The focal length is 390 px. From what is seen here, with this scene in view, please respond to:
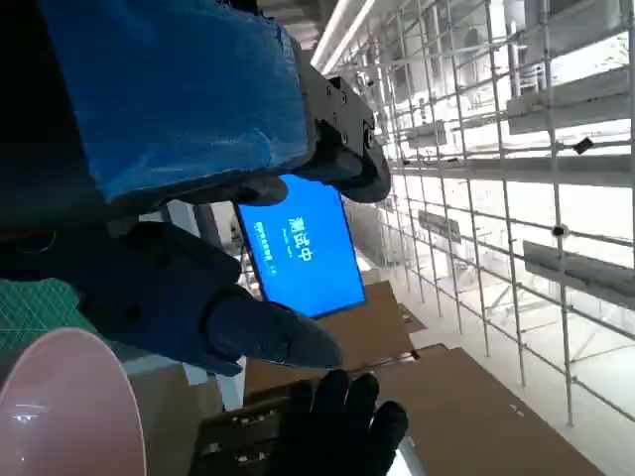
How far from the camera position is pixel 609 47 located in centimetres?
221.4

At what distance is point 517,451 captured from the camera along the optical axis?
2.360m

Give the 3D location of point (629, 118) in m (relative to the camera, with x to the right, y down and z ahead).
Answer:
(1.688, -0.658, 2.076)

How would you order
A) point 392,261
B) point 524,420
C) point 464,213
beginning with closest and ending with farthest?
point 524,420 < point 464,213 < point 392,261

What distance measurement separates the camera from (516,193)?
3.107m

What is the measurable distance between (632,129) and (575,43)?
0.724m

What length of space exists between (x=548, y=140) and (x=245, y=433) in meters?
3.026

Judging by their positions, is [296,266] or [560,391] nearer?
[296,266]

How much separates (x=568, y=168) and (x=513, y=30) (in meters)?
1.166

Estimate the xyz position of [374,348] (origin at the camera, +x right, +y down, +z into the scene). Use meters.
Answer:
(0.543, 1.006, 3.620)

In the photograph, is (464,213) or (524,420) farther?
(464,213)

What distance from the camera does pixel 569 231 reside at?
263.2 cm

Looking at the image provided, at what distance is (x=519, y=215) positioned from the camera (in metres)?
3.124

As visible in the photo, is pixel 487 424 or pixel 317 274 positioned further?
pixel 487 424

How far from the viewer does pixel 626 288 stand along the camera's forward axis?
231.3 centimetres

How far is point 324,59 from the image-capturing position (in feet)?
16.403

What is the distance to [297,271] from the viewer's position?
1.217 metres

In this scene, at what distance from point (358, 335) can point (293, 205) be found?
2.714 meters

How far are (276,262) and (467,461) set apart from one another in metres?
2.012

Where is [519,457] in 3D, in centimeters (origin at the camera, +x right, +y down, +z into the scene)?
(122.2, 130.7, 231.6)

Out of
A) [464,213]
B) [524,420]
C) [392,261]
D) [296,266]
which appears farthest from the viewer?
[392,261]

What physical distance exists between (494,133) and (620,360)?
6.218 ft

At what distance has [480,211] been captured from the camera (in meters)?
3.622
